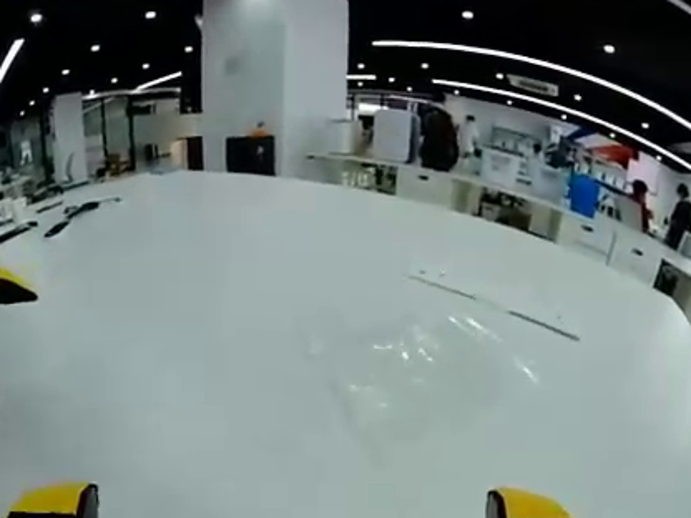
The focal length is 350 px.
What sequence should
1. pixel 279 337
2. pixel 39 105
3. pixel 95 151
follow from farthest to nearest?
pixel 95 151, pixel 39 105, pixel 279 337

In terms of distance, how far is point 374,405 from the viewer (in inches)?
11.01

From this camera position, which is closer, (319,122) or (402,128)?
(402,128)

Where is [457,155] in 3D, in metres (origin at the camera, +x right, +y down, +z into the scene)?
(0.982, -0.920, 2.847)

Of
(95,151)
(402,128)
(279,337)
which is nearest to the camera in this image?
(279,337)

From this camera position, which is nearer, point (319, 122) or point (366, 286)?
point (366, 286)

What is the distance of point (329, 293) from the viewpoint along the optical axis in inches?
18.51

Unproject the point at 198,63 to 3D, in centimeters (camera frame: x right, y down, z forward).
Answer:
(-142.6, -216.8, 308.4)

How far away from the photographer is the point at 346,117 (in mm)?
3883

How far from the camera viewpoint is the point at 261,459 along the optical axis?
212 millimetres

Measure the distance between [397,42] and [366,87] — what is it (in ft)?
4.20

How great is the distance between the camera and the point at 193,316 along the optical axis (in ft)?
1.25

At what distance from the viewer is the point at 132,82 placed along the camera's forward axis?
4.95 metres

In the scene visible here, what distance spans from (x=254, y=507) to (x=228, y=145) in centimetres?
326.2

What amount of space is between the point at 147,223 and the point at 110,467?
692 millimetres

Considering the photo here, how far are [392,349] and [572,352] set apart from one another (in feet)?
0.89

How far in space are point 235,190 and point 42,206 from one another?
80.5cm

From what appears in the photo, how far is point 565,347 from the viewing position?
410mm

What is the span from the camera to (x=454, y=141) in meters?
2.82

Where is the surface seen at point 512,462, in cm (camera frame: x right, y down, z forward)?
(14.5, 15.6, 22.8)

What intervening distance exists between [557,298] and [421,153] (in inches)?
101.09

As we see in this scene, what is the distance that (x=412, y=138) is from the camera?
9.556ft

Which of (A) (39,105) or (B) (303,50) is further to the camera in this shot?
(A) (39,105)
